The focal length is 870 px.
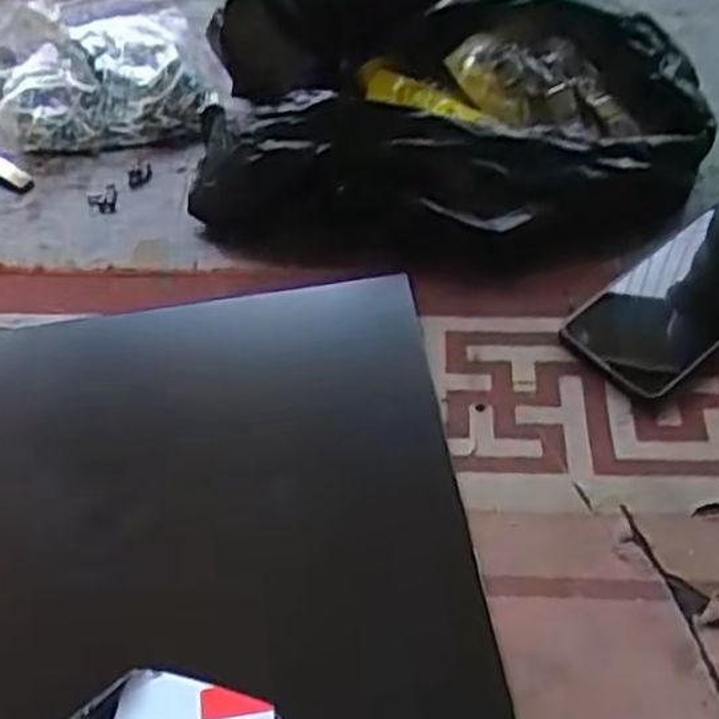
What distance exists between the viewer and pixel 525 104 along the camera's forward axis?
25.56 inches

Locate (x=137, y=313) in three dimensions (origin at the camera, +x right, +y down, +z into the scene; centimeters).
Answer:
(-15.3, -3.2, 59.5)

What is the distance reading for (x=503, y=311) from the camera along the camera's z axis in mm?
593

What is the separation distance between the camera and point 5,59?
0.754 m

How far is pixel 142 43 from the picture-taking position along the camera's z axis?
0.728 metres

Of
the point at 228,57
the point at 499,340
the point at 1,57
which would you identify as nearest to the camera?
the point at 499,340

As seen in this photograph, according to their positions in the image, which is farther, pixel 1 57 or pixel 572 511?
pixel 1 57

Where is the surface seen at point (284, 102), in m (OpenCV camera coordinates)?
(-0.052, -0.178, 0.611)

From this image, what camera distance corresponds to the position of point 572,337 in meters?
0.570

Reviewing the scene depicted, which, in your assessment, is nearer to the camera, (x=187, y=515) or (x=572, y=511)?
(x=572, y=511)

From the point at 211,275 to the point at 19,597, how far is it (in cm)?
28.5

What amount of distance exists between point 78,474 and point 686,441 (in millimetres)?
414

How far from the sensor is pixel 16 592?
0.636 metres

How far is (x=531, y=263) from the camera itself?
598 mm

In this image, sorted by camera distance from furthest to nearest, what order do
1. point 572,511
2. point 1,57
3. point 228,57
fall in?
point 1,57 > point 228,57 > point 572,511

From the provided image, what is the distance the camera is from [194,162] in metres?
0.679

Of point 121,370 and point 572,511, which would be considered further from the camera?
point 121,370

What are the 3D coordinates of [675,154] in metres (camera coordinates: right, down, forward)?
(0.219, -0.142, 0.626)

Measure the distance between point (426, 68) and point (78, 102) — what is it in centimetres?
28.2

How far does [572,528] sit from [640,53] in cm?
34.1

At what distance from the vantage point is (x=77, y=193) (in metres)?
0.678

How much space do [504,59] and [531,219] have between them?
0.430 ft
